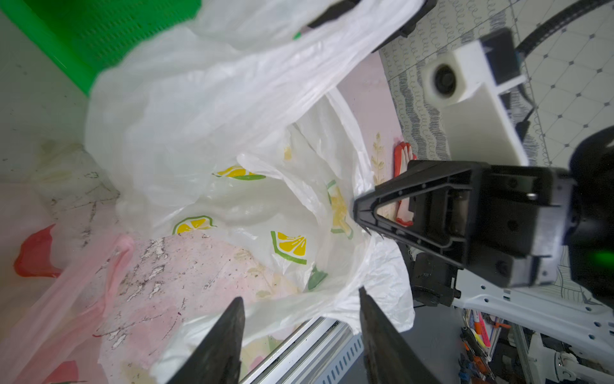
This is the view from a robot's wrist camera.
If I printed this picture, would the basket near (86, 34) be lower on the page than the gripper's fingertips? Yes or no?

no

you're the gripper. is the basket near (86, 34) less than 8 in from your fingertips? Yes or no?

no

